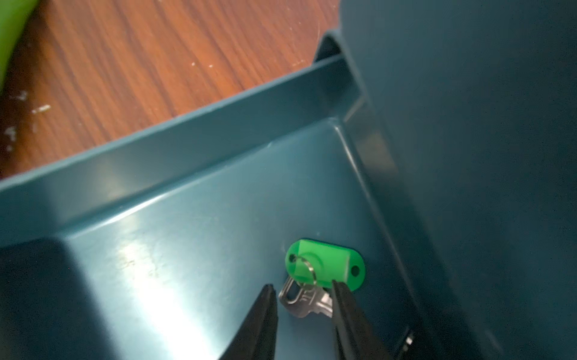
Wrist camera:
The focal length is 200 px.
Operator: Is the green-tagged key seen at x=319, y=263 inside 20 mm of the manipulator's finger tips?
Robot: No.
